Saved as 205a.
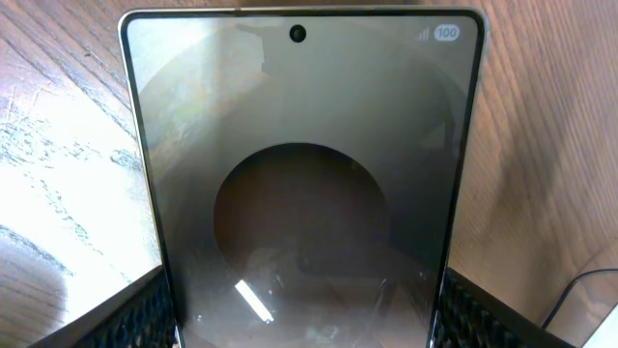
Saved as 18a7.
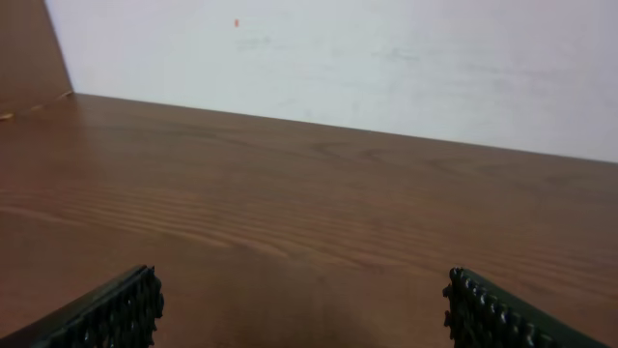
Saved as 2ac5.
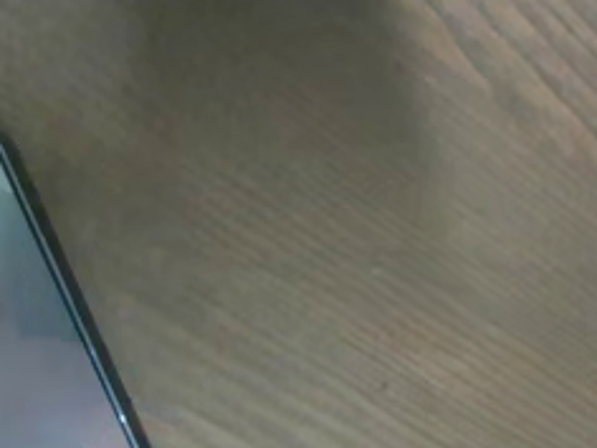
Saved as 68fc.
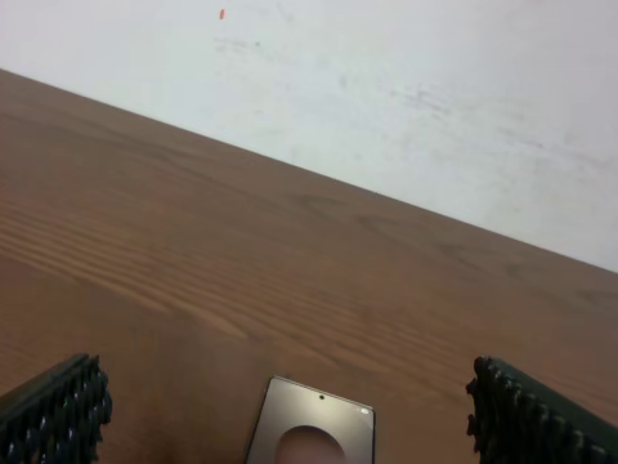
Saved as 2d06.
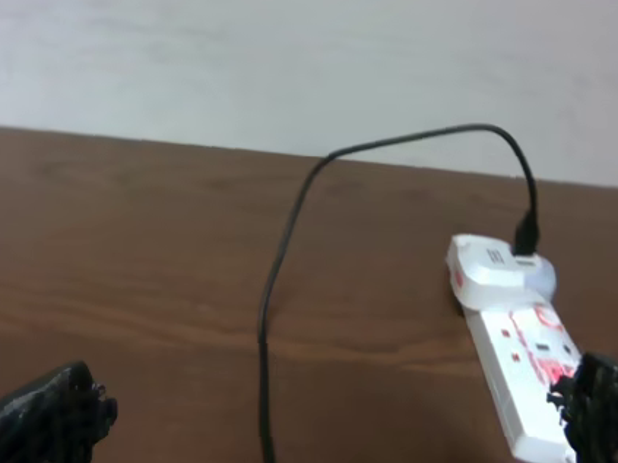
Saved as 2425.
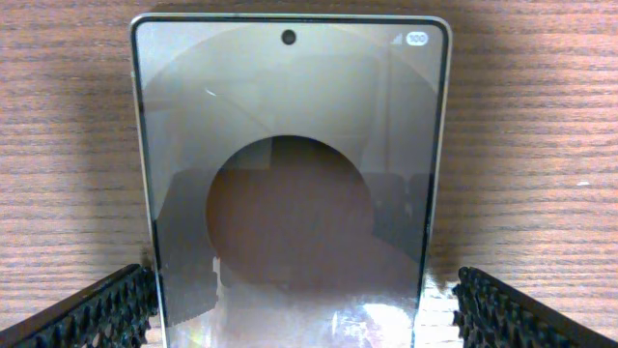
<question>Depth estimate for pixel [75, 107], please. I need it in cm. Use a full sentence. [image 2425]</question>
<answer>The range from the camera to pixel [75, 107] is 8.6 centimetres.</answer>
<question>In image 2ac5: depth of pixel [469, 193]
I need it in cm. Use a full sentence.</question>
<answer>The z-distance from the camera to pixel [469, 193] is 30.7 centimetres.</answer>
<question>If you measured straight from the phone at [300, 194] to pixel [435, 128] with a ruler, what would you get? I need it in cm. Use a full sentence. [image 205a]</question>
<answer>Taking depth into account, the phone at [300, 194] and pixel [435, 128] are 3.7 centimetres apart.</answer>
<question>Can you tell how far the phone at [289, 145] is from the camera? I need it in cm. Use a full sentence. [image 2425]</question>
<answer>The picture puts the phone at [289, 145] at a depth of 8.1 centimetres.</answer>
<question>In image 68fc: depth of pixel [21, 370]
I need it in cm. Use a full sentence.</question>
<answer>As far as I can tell, pixel [21, 370] is 23.9 centimetres from the camera.</answer>
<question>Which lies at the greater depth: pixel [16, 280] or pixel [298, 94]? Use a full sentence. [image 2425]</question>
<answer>Of the pair pixel [16, 280] and pixel [298, 94], the one farther out is pixel [16, 280].</answer>
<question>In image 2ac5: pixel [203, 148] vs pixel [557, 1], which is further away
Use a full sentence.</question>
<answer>As for pixel [203, 148] and pixel [557, 1], the farther away is pixel [557, 1].</answer>
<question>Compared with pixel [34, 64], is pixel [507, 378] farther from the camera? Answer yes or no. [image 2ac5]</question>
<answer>Yes</answer>
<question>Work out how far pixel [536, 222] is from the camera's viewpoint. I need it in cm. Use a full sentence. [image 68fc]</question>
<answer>Relative to the camera, pixel [536, 222] sits at a depth of 60.5 centimetres.</answer>
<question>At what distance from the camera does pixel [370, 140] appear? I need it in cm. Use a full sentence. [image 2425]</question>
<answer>Pixel [370, 140] appears at a camera distance of 8.0 centimetres.</answer>
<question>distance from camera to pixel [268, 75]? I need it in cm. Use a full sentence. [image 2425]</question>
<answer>From the lens, pixel [268, 75] is about 7.6 centimetres away.</answer>
